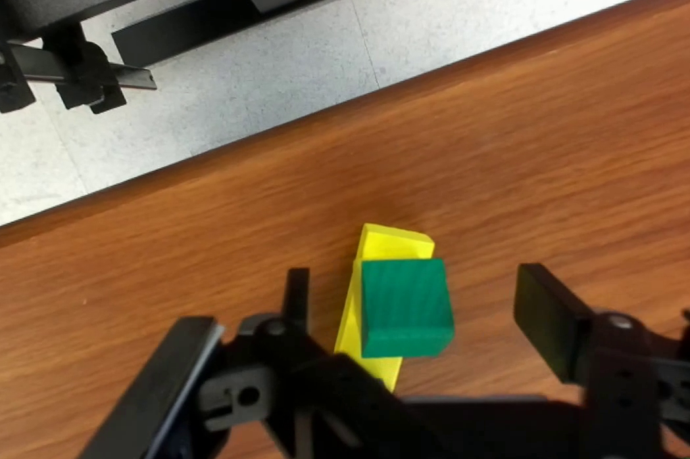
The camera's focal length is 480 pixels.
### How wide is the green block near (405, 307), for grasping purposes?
1.3 inches

